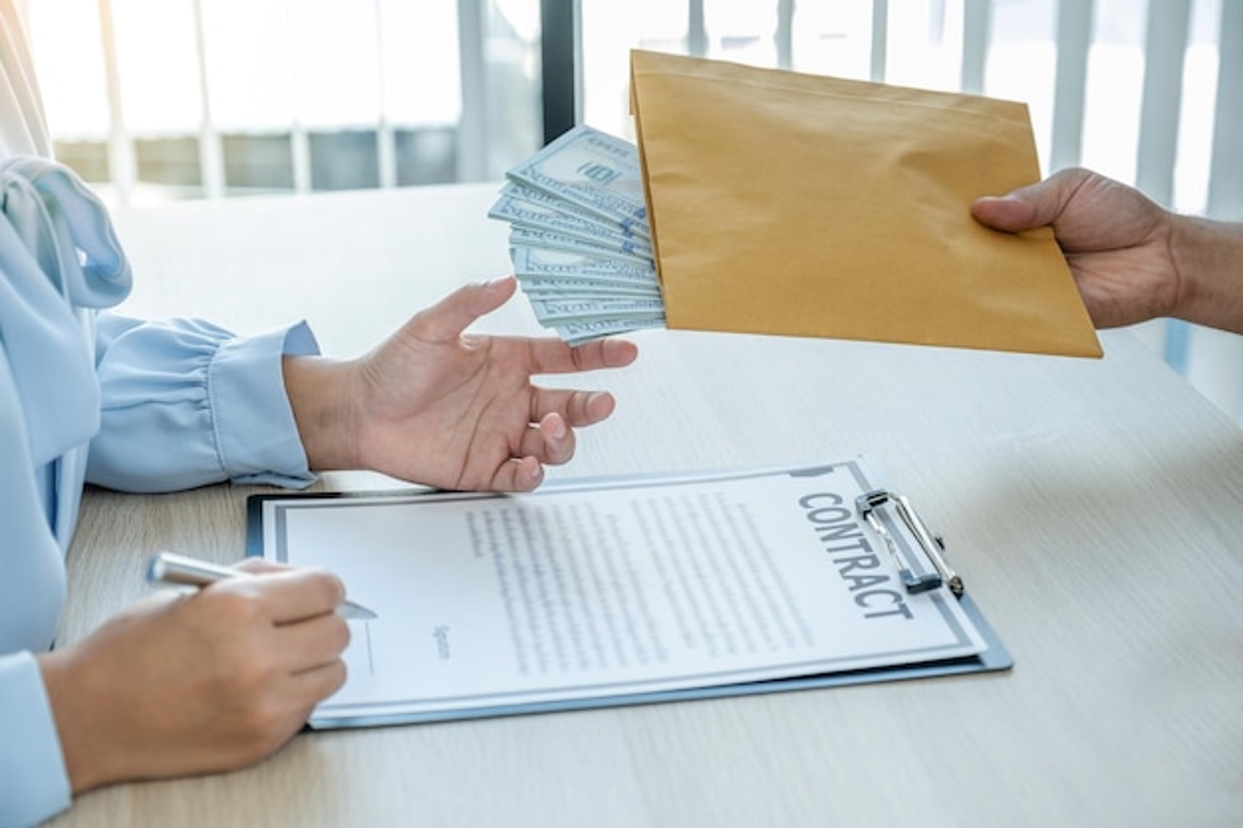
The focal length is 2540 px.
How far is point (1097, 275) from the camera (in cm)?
132.9
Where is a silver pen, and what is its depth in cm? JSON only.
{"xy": [219, 572], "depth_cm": 95.0}
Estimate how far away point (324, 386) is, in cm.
116.8
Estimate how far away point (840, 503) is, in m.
1.120
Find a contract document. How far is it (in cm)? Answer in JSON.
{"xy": [618, 592], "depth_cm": 103.7}
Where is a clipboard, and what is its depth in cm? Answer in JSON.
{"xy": [616, 697], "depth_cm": 96.8}
